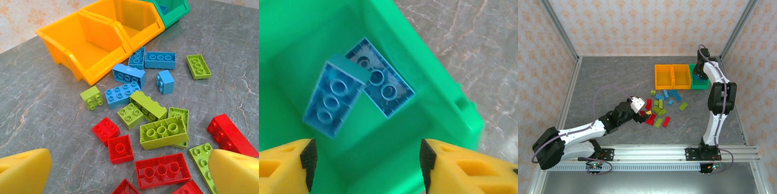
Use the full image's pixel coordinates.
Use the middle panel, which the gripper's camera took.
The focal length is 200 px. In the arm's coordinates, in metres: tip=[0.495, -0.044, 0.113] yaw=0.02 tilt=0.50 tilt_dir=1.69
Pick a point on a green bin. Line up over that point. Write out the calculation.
Green bin: pixel (415, 56)
Where the gripper would land: (373, 116)
Gap right in the image ≈ 0.026 m
Gap up in the image ≈ 0.045 m
Image right, in the arm's axes = (cos(yaw), sin(yaw)) = (cos(0.02), sin(0.02)) = (1.000, 0.020)
Image up, in the arm's axes = (-sin(yaw), cos(yaw)) = (-0.020, 1.000)
Move = gap right × image right + gap up × image up = 0.026 × (1.000, 0.020) + 0.045 × (-0.020, 1.000) = (0.025, 0.046) m
Goal = tip + move = (0.495, -0.044) + (0.025, 0.046) = (0.520, 0.002) m
Length of the move = √(0.025² + 0.046²) = 0.052 m
Already lined up (within 0.02 m)? 0.052 ≥ 0.02, so no
